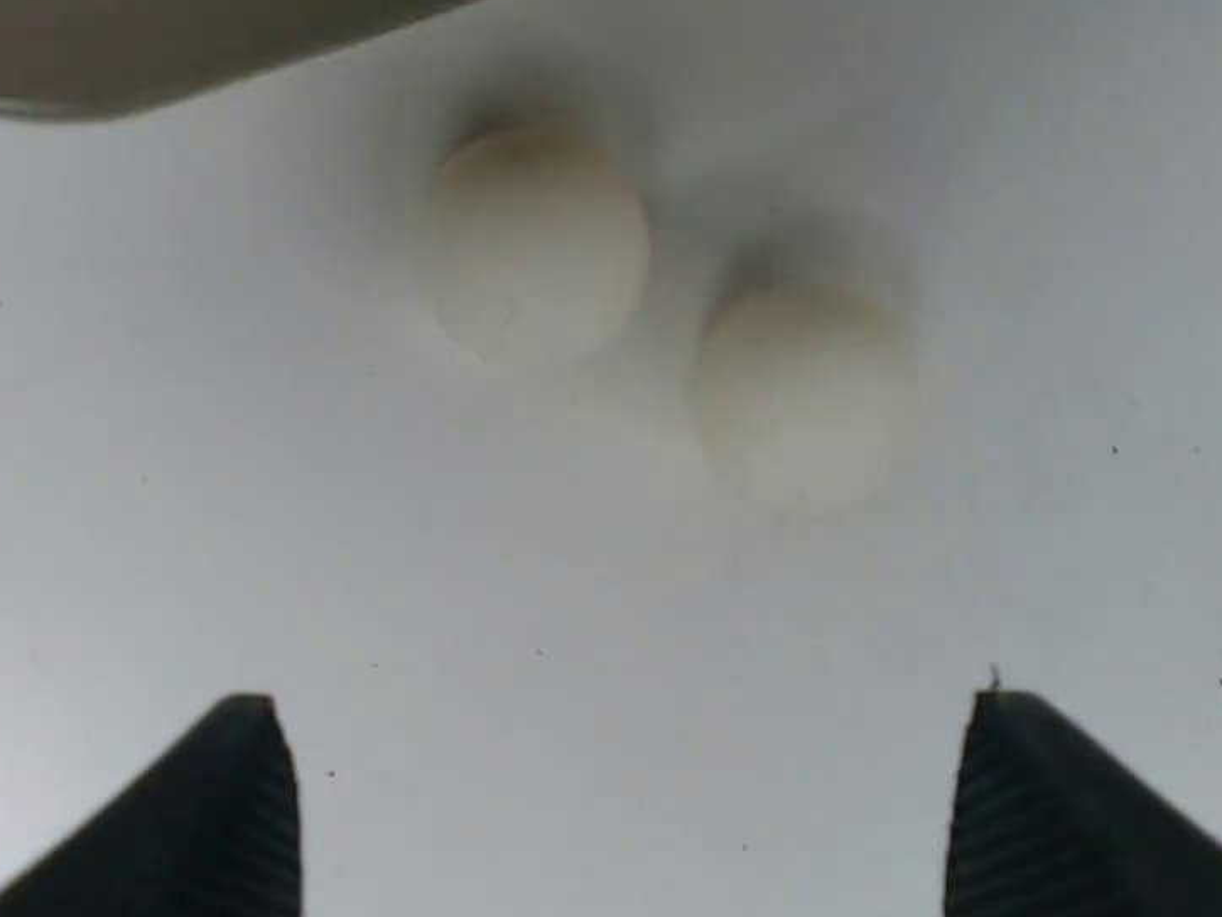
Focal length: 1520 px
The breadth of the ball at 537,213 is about 3.6 cm.
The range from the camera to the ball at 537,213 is 23.9 cm.
